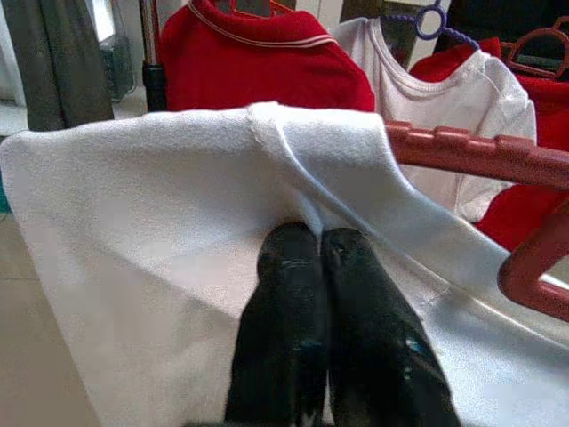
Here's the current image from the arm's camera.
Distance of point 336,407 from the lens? About 6.1 centimeters.
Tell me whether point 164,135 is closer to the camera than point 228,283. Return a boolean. True
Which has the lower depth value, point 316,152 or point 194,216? Point 316,152.
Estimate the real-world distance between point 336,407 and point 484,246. About 6.0 centimeters.
